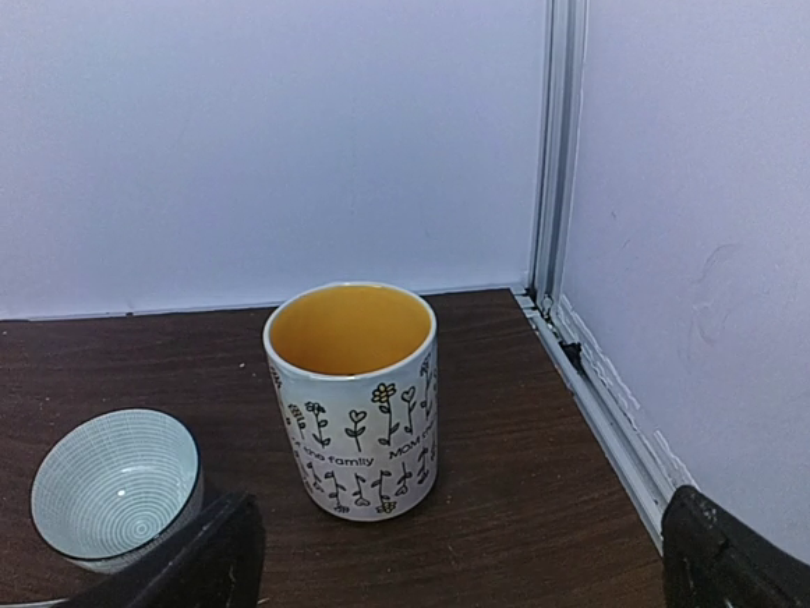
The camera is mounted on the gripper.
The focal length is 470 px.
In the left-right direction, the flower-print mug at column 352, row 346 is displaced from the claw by 0.062 meters to the left.
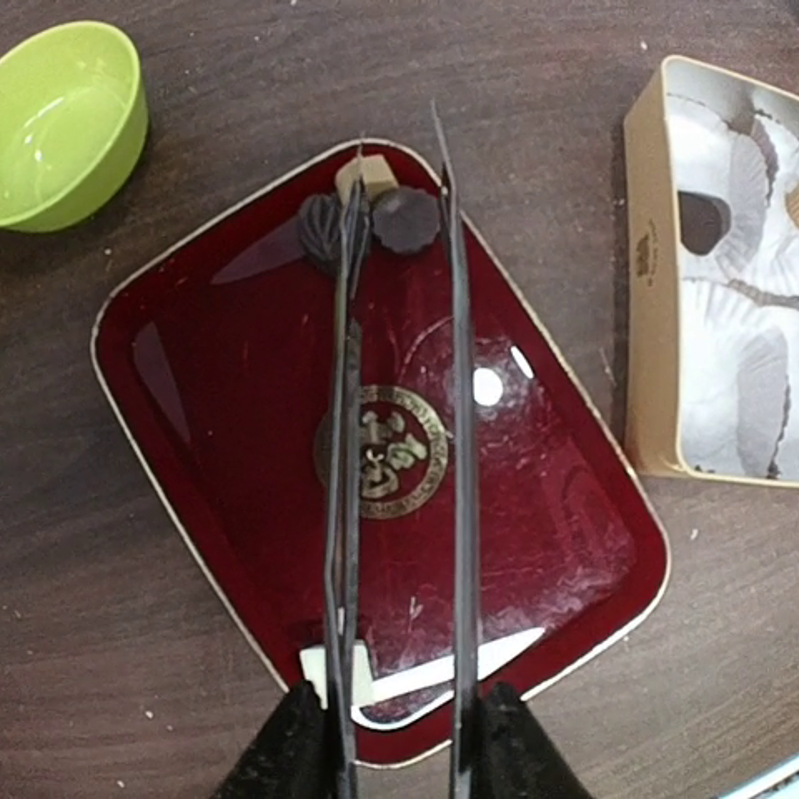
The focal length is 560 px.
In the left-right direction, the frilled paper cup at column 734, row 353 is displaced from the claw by 0.156 meters to the right.
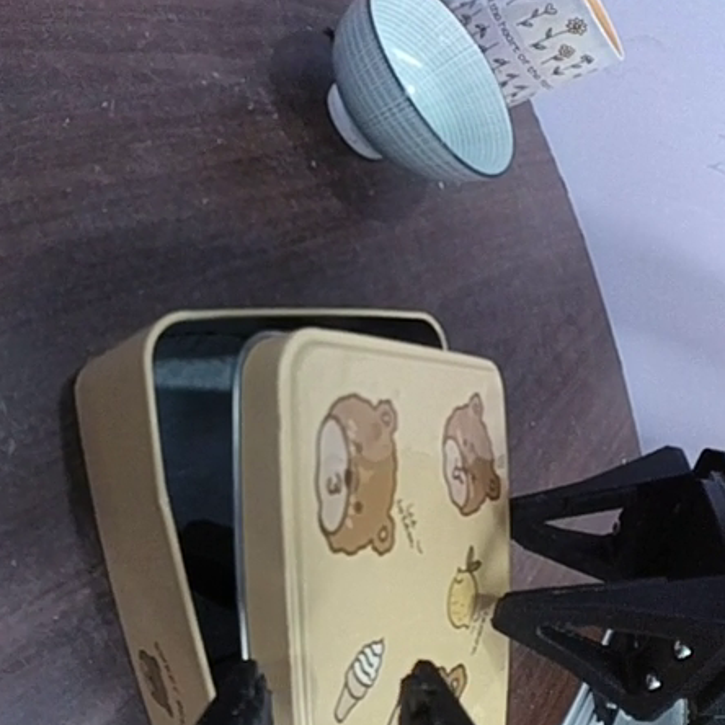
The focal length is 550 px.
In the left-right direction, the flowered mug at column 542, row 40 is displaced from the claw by 0.126 meters to the right.
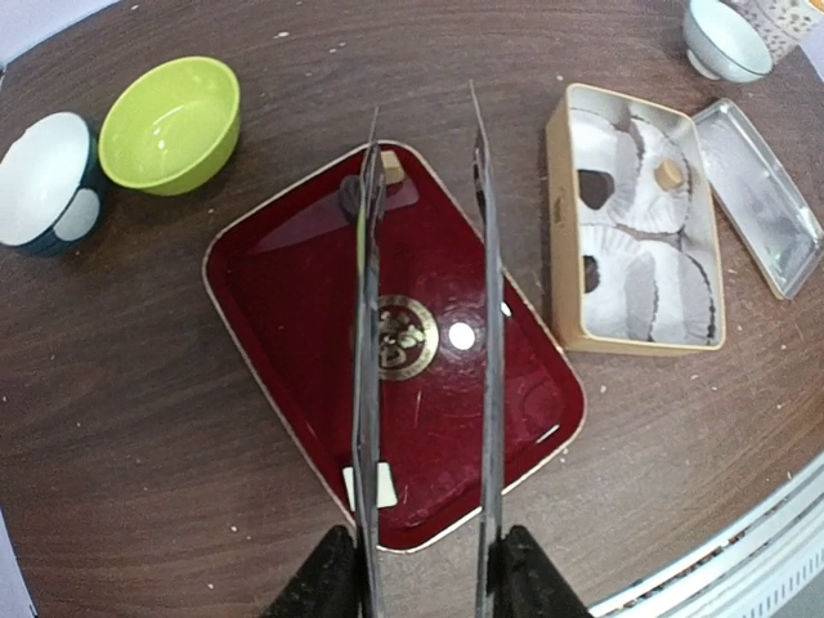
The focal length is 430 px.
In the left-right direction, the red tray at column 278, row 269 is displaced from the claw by 0.101 meters to the left.
